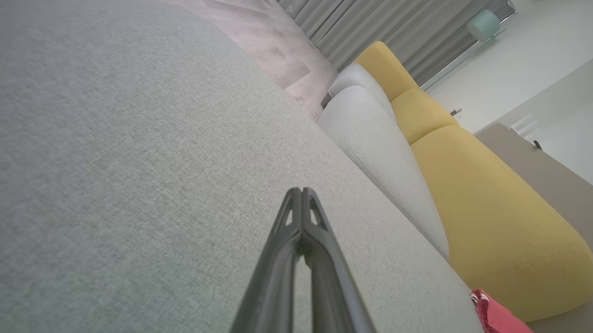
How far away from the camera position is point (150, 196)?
0.14 m

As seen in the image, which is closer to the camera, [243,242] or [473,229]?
[243,242]

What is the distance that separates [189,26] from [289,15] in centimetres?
346.0

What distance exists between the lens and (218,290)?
5.47 inches

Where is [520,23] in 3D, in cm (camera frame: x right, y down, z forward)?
(238.9, -153.4, 238.5)

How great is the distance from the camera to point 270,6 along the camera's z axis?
2.67 m

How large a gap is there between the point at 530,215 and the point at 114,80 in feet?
3.47

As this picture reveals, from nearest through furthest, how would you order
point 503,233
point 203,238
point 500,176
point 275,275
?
1. point 275,275
2. point 203,238
3. point 503,233
4. point 500,176

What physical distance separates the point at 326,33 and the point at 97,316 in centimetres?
371.1

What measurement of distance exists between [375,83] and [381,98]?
18.42 inches

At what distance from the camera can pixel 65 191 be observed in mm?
116

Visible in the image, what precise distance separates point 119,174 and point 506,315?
68.4 cm

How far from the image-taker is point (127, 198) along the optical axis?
13.4 cm

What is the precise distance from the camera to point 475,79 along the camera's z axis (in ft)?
7.42

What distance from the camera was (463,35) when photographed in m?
2.90

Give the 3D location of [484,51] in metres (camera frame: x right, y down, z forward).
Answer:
(2.101, -1.295, 2.550)

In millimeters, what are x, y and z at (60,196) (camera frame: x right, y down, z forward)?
(-119, 15, 114)

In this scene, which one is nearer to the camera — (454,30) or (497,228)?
(497,228)

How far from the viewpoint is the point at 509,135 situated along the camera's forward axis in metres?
1.44

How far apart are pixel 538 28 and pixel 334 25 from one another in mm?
2164

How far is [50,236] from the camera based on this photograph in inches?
4.07

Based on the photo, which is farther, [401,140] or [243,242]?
[401,140]

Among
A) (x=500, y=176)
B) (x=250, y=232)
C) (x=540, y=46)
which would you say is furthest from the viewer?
(x=540, y=46)
